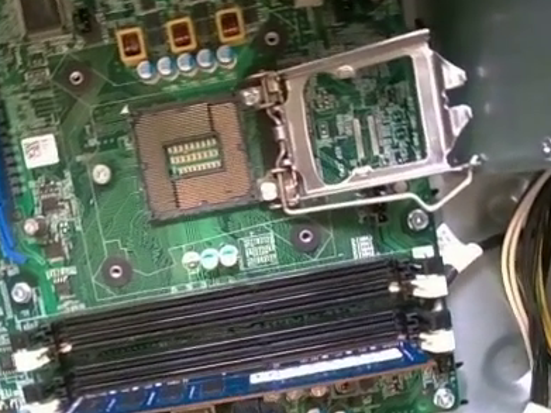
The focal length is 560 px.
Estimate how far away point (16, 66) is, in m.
0.21
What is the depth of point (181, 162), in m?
0.21
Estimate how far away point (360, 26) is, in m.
0.20
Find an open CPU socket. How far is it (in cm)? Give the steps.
Pixel: (192, 159)
Edge pixels: (182, 105), (204, 211)
Size in the image = √((204 − 182)² + (211 − 105)²) = 108 px
Real size ≈ 4.1 cm
Depth = focal length × real size ÷ size in the image = 560 × 4.1 ÷ 108 = 21.3 cm
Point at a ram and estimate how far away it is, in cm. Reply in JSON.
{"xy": [247, 385], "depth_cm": 19.6}
